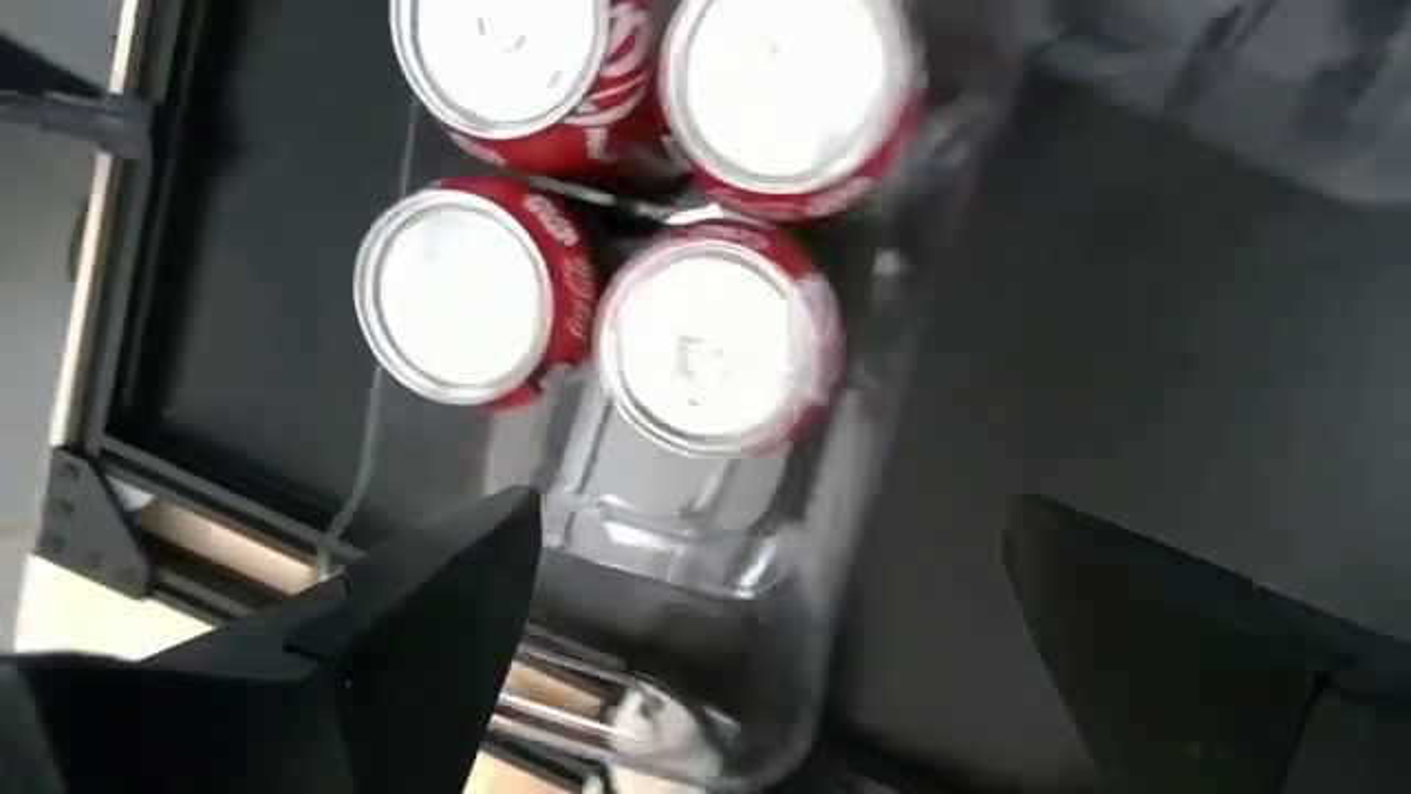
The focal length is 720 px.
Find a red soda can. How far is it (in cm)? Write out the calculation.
Pixel: (717, 342)
Edge pixels: (717, 221), (717, 455)
Size in the image = 455 - 221 = 234 px
True size ≈ 5.6 cm
Depth = focal length · true size / size in the image = 720 · 5.6 / 234 = 17.2 cm
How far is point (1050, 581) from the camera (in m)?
0.09
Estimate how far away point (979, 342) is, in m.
0.29
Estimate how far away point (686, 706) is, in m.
0.33
